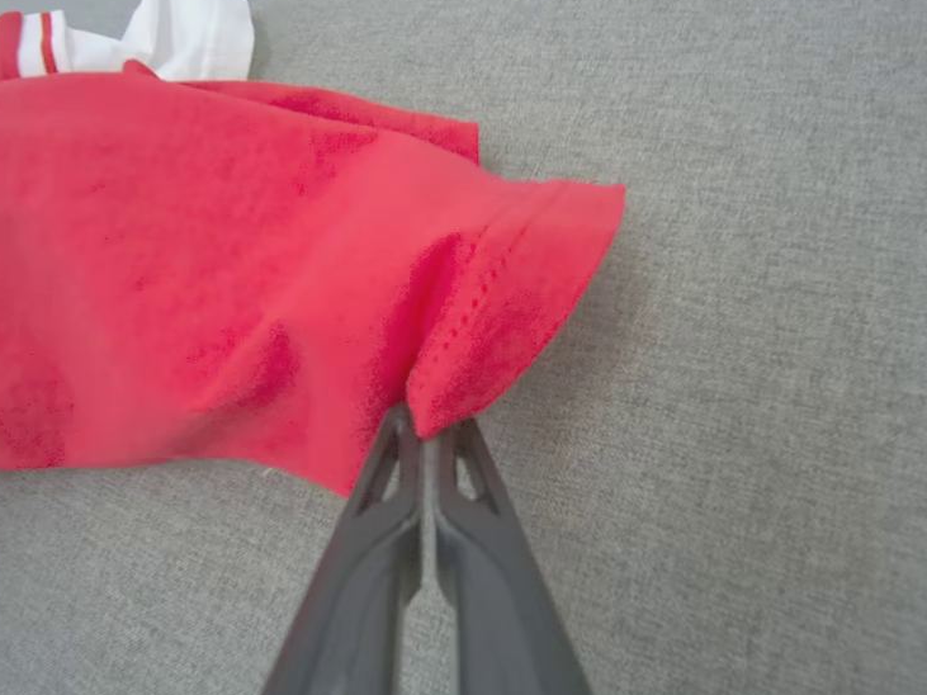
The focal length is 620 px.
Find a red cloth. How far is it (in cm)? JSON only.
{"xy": [154, 272], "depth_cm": 14.1}
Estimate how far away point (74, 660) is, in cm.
15.5
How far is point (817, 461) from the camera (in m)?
0.116
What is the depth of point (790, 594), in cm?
10.9
